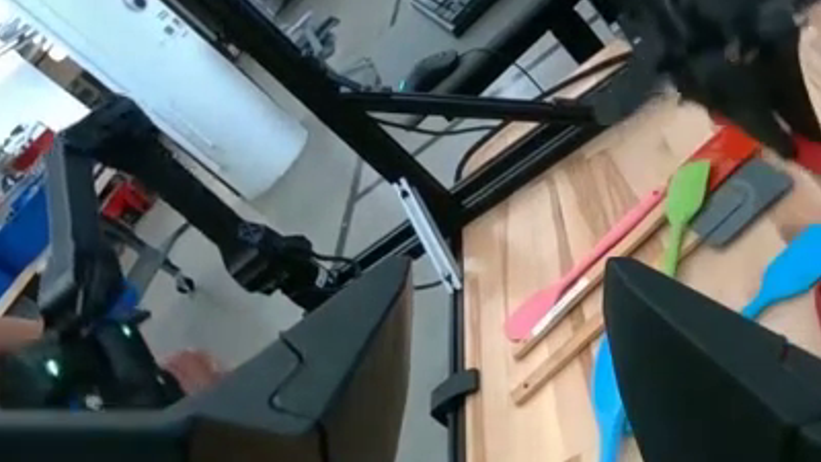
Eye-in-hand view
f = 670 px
Give the horizontal offset in the image from the fingertips to the blue spoon at 805,261. [cm] Answer in a sentence. The arm's lateral step to align the jaws with the blue spoon at 805,261 is 24.5 centimeters to the right.
